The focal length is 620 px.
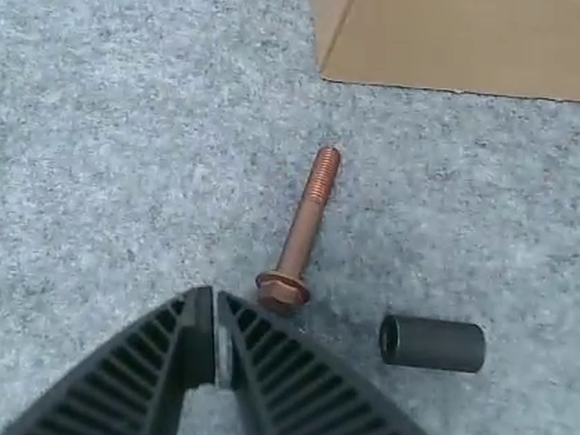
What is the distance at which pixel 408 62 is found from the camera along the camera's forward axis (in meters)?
0.275

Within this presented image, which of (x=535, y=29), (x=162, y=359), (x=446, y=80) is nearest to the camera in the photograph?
(x=162, y=359)

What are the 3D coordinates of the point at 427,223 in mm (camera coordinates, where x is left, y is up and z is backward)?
(-57, -2, -265)

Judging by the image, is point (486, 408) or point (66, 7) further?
point (66, 7)

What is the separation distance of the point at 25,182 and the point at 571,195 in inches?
9.16

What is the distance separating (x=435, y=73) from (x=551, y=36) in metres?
0.048

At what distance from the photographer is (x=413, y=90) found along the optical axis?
293 millimetres

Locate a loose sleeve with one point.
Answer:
(432, 344)

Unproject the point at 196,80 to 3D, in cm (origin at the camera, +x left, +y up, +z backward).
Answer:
(4.1, 6.0, -26.8)

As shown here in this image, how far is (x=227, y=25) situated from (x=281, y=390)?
219mm

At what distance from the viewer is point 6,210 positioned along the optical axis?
226 mm

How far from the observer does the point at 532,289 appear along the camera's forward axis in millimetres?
264

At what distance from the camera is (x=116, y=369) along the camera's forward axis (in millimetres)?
104

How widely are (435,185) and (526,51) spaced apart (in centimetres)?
6.8

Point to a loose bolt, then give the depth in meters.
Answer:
[305, 229], 0.240 meters

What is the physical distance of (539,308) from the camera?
261 millimetres

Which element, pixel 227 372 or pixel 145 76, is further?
pixel 145 76

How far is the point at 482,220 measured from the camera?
0.891ft

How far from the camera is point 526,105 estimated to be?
0.304 metres
